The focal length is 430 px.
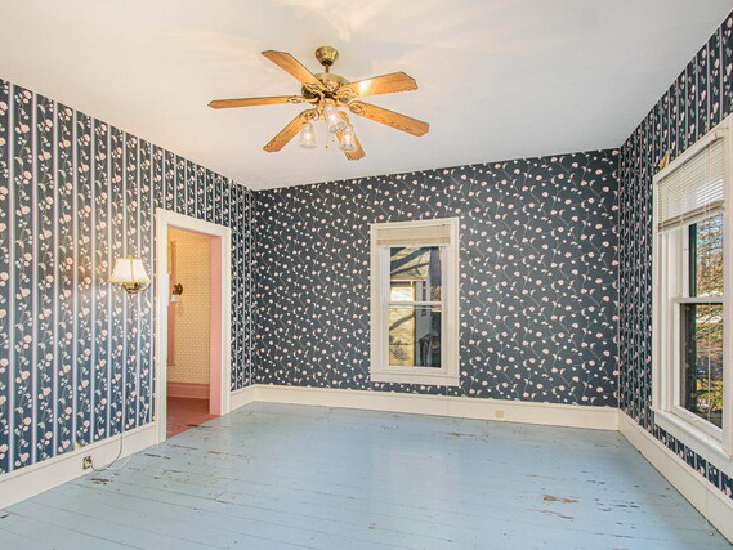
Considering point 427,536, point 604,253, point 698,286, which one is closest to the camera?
point 427,536

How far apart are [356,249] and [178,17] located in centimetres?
316

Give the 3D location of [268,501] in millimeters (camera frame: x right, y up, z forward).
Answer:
(-623, -1443, 2727)

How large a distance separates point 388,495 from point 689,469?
1.89 m

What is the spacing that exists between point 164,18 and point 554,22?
197 cm

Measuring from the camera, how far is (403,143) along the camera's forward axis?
3859mm

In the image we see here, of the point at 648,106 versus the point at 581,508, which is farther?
the point at 648,106

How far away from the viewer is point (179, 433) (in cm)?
412

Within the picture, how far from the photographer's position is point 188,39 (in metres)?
2.31

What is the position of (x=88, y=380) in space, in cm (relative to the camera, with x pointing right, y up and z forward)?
(-208, -79, 321)

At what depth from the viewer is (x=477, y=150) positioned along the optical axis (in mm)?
4065

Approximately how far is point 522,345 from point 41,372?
13.3ft

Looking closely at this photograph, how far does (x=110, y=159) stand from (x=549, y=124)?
3551mm

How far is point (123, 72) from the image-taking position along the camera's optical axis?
104 inches

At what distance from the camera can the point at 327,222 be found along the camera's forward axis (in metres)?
5.15

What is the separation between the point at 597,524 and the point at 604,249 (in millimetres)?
2596

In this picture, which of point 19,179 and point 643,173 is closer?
point 19,179

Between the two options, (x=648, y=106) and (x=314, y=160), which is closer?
(x=648, y=106)

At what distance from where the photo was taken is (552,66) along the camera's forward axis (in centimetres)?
258

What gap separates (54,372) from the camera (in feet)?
9.71

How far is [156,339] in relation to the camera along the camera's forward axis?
3864mm

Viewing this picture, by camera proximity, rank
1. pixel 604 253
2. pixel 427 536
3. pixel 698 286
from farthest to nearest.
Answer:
pixel 604 253, pixel 698 286, pixel 427 536

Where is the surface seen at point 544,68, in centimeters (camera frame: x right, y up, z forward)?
(108, 125, 261)
